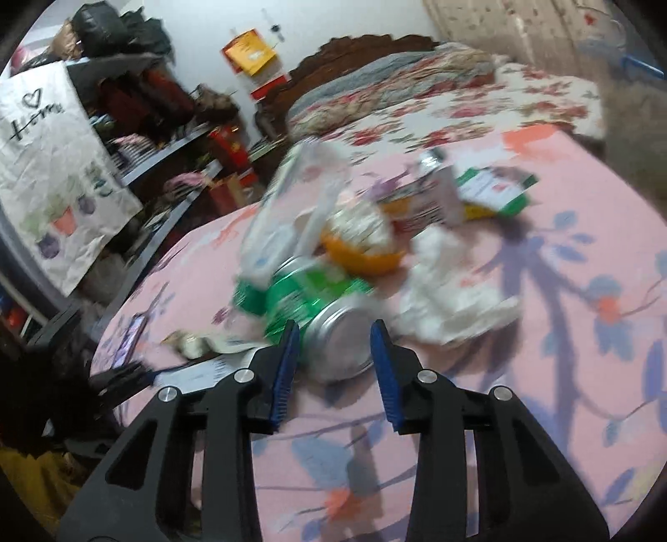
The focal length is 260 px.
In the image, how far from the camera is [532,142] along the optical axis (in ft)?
1.008

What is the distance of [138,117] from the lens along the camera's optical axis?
1.111 meters

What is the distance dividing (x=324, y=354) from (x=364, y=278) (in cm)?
10.8

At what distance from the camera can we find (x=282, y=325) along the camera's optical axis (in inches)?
7.49

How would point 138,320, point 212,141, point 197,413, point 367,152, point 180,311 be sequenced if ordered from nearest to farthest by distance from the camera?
1. point 197,413
2. point 180,311
3. point 138,320
4. point 367,152
5. point 212,141

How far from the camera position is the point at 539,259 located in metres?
0.169

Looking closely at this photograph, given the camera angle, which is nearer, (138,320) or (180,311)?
(180,311)

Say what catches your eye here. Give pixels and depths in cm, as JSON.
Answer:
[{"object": "orange peel", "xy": [358, 258], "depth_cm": 21.6}, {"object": "crushed green can", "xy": [329, 308], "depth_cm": 15.7}, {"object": "crumpled tissue", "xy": [454, 296], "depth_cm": 14.0}, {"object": "phone", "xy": [129, 337], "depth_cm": 39.5}]

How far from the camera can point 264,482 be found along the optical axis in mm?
139

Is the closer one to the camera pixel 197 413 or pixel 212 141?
pixel 197 413

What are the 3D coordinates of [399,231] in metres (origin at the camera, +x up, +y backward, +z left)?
(0.038, -0.262, -0.070)

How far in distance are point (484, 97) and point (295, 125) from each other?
3.533 feet

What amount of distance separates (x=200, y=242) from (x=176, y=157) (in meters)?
1.471

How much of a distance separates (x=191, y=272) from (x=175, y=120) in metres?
1.692

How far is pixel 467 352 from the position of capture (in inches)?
6.04

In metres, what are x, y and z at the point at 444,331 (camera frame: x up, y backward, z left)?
(-0.038, -0.141, -0.067)

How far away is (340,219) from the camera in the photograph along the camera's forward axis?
22.9 centimetres

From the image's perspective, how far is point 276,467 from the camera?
146 mm
